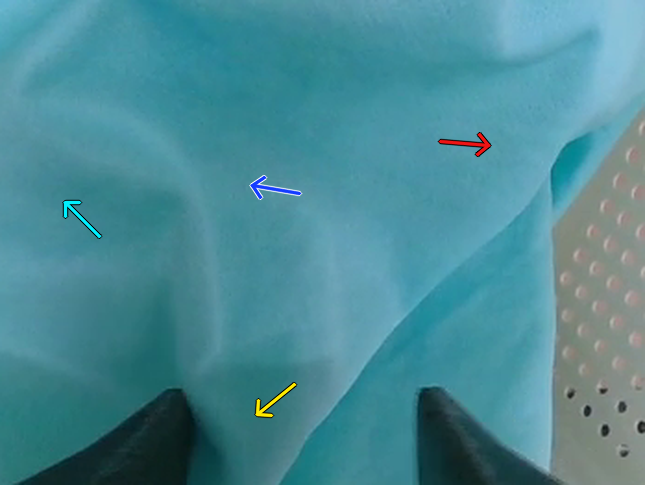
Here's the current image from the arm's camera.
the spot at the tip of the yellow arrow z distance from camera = 16 cm
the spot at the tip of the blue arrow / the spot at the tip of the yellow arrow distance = 5 cm
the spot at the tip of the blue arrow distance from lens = 16 cm
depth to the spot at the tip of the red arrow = 17 cm
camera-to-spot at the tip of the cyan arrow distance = 15 cm
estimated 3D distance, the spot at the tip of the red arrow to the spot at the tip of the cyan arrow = 9 cm
